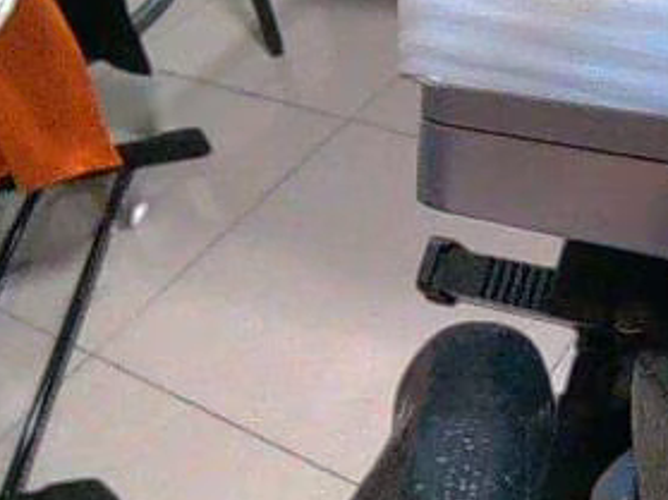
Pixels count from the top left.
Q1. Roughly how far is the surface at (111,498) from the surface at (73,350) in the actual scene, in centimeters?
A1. Best guess: 25.7 cm.

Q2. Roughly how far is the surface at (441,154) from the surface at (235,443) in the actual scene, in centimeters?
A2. Best guess: 103.7 cm.

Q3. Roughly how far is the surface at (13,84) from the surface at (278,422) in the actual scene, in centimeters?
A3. Best guess: 52.6 cm.

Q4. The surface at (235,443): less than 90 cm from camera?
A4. no

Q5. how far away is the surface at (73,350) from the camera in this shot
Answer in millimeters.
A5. Roughly 1291 mm from the viewpoint.

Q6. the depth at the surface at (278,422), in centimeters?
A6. It's roughly 112.6 cm from the lens.

